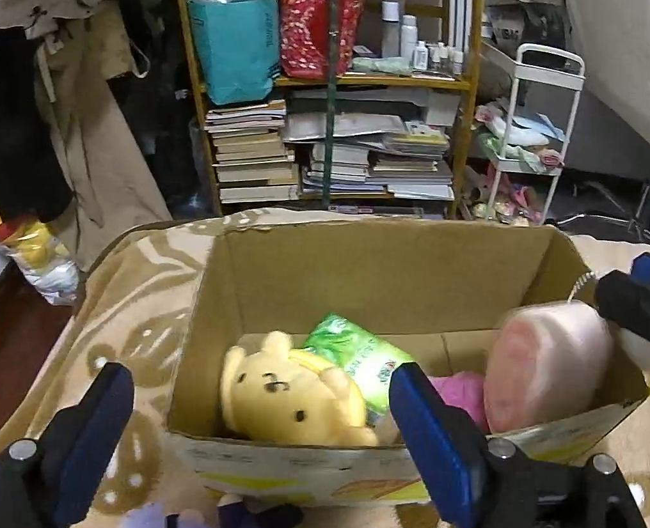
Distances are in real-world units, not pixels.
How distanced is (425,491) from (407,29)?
3.276 feet

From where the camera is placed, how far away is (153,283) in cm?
37.7

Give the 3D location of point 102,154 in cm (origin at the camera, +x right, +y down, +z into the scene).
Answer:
(-51.6, -26.3, 79.8)

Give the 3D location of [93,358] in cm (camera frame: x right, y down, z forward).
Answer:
(-20.8, 8.8, 30.7)

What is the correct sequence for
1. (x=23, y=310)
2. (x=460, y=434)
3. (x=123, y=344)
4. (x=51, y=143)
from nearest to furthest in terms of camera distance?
(x=460, y=434) < (x=123, y=344) < (x=51, y=143) < (x=23, y=310)

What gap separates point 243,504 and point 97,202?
0.909m

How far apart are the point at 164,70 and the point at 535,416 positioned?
103.7 centimetres

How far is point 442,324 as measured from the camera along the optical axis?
310 mm

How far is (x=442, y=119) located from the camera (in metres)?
1.000

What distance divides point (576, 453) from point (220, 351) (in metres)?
0.241

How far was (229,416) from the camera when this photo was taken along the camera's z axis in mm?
220

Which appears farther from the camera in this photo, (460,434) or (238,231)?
(238,231)

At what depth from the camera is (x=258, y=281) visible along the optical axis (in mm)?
276

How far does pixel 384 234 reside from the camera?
25.5cm

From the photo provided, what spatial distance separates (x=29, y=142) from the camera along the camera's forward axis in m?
0.617

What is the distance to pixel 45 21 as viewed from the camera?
49.1 cm

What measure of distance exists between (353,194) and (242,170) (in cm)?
30.3

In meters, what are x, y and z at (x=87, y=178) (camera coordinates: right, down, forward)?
(-0.564, -0.211, 0.809)

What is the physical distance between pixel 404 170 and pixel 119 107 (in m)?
0.767

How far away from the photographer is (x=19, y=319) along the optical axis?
0.872 m

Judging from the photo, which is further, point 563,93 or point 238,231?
point 563,93

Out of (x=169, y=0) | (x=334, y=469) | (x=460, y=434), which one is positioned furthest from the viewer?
(x=169, y=0)

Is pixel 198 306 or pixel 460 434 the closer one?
pixel 460 434
